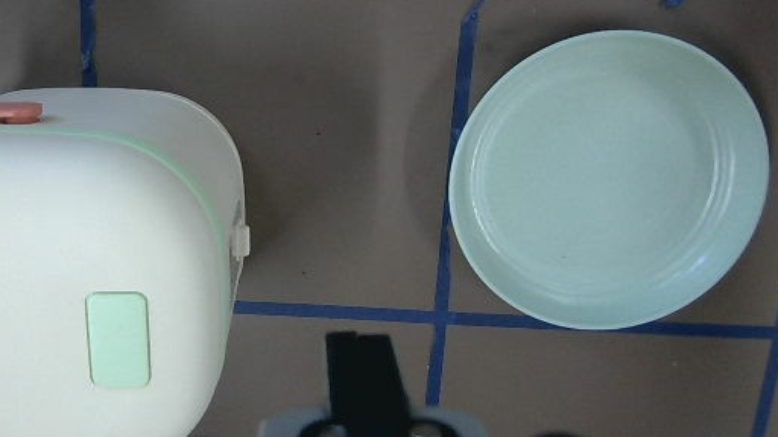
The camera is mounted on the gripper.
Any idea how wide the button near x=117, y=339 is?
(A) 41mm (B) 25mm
B

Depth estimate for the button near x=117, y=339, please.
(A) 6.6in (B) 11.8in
B

